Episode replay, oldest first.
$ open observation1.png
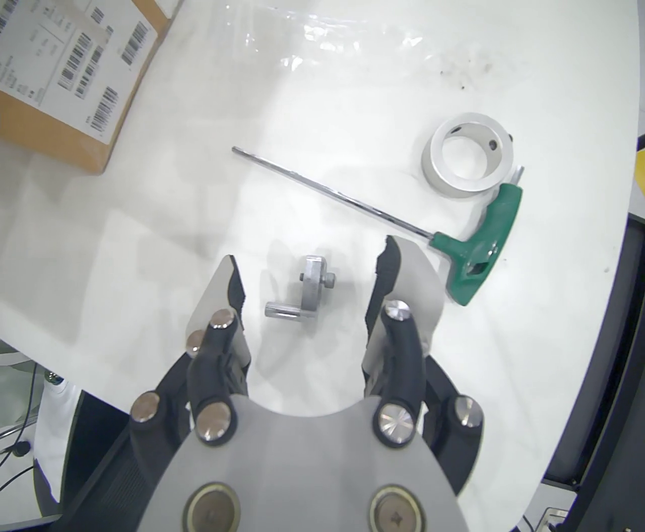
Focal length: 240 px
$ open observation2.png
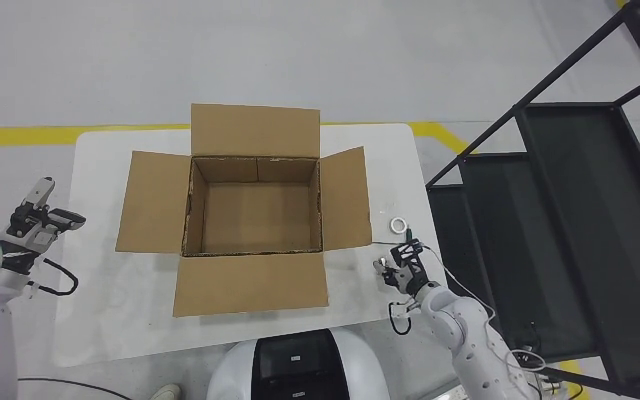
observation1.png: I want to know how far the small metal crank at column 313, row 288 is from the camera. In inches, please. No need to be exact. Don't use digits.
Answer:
Six inches.
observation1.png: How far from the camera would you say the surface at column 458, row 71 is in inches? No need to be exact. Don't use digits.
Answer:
Six inches.
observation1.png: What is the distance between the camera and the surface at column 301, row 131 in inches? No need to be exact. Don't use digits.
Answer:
Seven inches.
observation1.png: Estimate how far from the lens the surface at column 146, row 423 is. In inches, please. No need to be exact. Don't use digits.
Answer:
Three inches.
